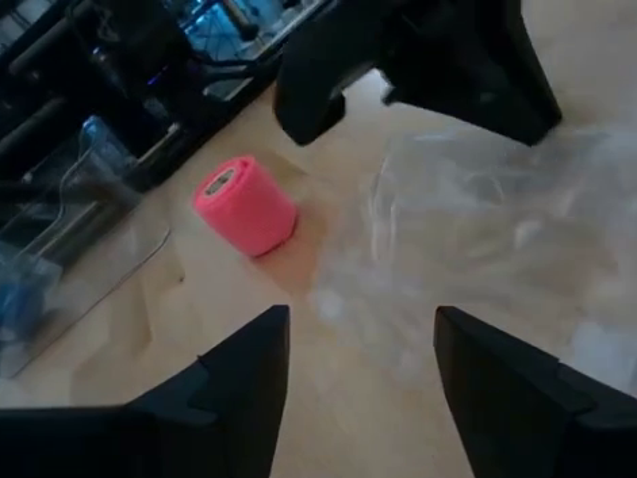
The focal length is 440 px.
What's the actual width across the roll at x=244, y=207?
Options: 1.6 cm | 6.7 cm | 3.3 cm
6.7 cm
